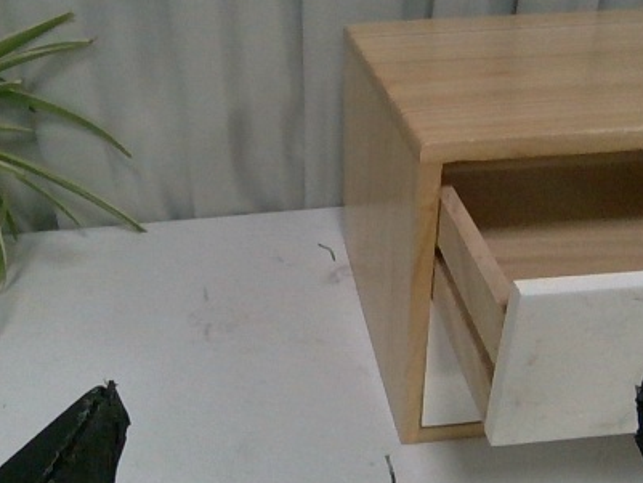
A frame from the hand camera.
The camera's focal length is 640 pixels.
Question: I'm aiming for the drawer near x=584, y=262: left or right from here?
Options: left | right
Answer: right

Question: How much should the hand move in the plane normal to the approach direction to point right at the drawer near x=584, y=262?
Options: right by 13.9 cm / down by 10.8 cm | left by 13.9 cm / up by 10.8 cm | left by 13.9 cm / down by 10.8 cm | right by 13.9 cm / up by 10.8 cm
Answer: right by 13.9 cm / down by 10.8 cm

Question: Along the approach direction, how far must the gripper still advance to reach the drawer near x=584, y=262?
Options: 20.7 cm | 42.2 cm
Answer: 20.7 cm

